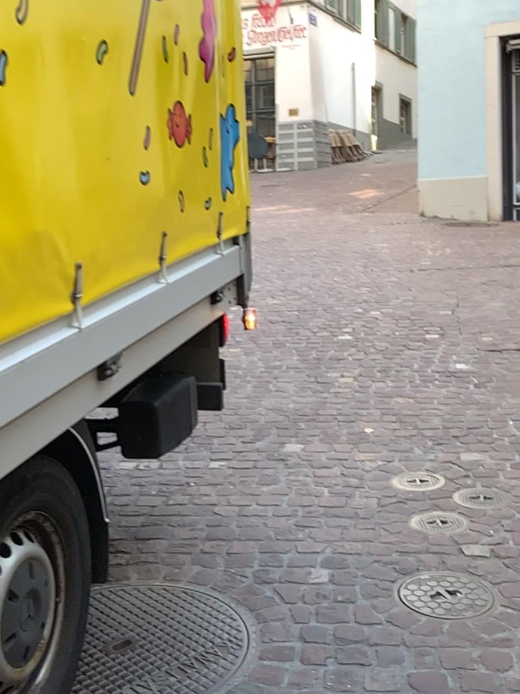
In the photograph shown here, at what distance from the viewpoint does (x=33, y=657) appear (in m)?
2.22

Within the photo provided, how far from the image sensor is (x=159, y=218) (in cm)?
273

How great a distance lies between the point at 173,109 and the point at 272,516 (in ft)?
4.90

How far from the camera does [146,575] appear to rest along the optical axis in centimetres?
307

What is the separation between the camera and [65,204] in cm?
207

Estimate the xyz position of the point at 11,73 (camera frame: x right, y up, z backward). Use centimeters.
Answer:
(-47, 51, -178)

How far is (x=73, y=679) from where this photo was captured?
2.47 metres

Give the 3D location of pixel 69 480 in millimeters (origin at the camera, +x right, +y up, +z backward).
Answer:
(-465, -324, -2393)

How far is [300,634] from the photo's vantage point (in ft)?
8.77

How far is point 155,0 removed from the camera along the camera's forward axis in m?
2.56

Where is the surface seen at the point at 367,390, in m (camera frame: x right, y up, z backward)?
(0.55, -0.22, -4.95)

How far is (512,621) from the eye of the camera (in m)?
2.69

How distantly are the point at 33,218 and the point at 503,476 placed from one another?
7.94 ft

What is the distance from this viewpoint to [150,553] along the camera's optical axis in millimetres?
3223
